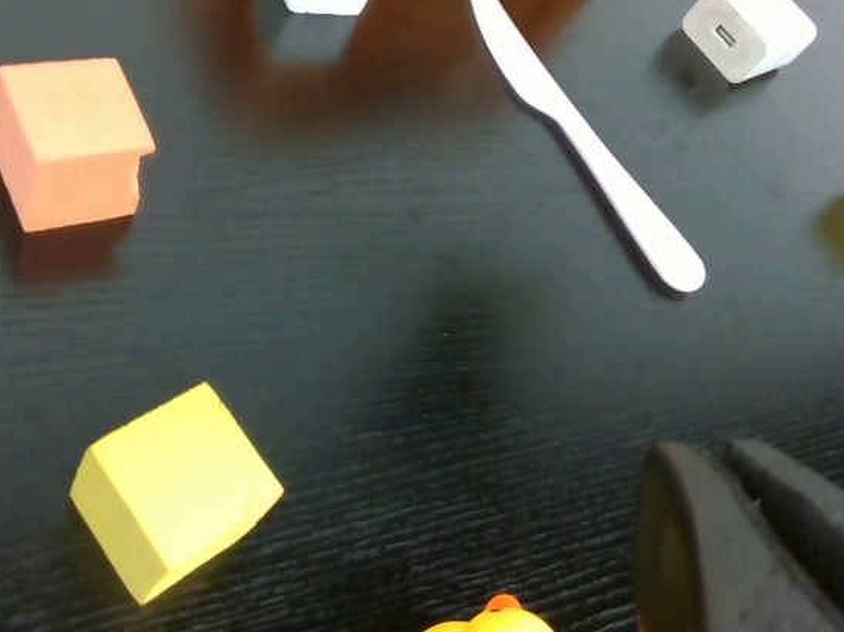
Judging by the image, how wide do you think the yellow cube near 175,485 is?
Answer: Close to 5cm.
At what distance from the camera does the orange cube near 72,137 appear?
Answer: About 28cm.
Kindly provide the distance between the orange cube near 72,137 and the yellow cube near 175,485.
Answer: The distance is about 11cm.
